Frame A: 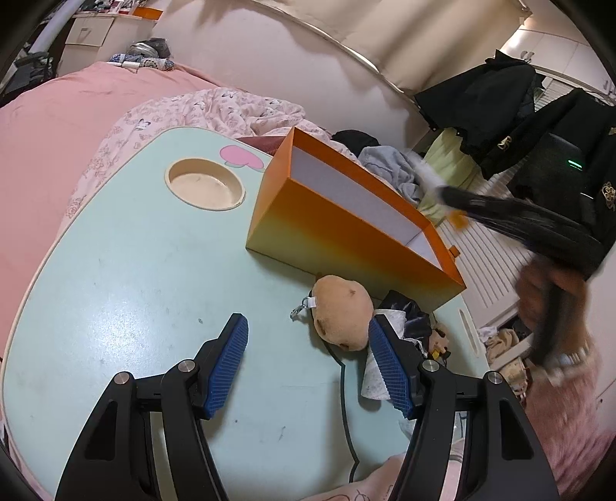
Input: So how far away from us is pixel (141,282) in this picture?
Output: About 112 millimetres
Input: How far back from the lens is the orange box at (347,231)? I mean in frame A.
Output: About 166 millimetres
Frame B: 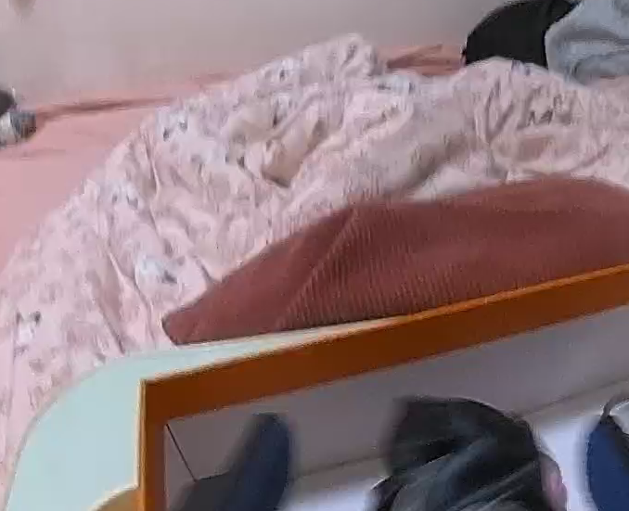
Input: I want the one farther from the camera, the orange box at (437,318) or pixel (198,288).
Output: Pixel (198,288)
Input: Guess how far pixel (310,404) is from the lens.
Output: About 194 millimetres
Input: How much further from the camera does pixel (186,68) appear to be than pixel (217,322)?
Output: About 955 millimetres
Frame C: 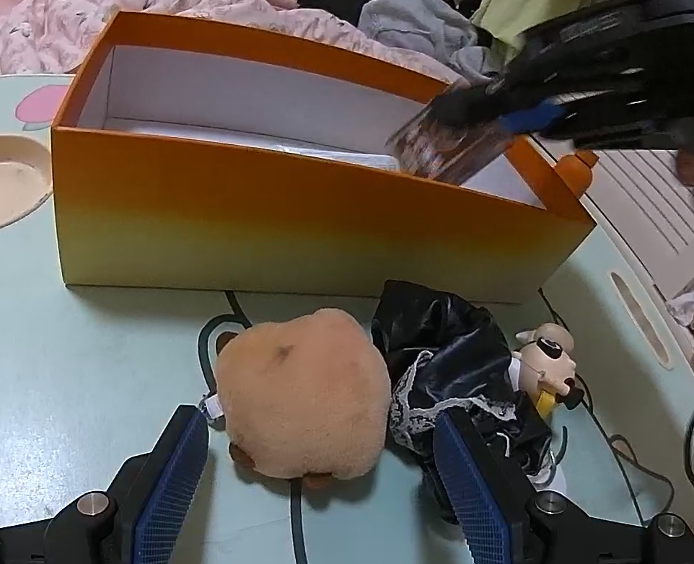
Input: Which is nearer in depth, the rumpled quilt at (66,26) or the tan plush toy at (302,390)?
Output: The tan plush toy
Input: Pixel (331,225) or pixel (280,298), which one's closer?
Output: Pixel (331,225)
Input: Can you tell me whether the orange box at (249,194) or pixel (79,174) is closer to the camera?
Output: Pixel (79,174)
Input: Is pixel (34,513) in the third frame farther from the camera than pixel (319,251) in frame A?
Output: No
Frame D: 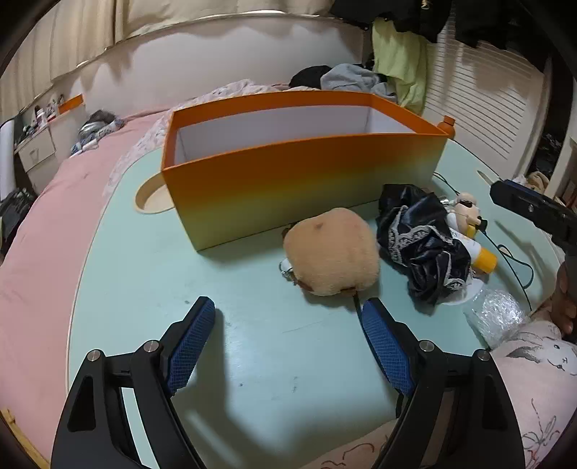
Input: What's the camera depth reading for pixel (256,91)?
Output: About 497 millimetres
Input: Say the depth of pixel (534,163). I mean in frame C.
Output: About 238 millimetres
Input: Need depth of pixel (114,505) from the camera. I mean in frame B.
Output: About 217 millimetres
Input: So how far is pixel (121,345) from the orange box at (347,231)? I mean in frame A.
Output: About 158 millimetres
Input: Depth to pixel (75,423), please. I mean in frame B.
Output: About 257 millimetres
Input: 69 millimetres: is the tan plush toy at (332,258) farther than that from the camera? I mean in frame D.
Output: Yes
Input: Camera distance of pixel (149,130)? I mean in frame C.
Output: About 211 millimetres
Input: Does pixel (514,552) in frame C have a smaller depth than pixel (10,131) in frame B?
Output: Yes
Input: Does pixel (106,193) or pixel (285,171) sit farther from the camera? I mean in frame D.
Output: Pixel (106,193)
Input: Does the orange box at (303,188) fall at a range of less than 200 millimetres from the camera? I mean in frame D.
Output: Yes
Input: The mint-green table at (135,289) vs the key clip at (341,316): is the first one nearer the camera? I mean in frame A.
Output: Yes
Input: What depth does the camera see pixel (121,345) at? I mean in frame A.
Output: About 85 millimetres
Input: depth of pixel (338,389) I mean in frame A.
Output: About 142 millimetres
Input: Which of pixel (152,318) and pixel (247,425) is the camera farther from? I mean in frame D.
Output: Pixel (152,318)
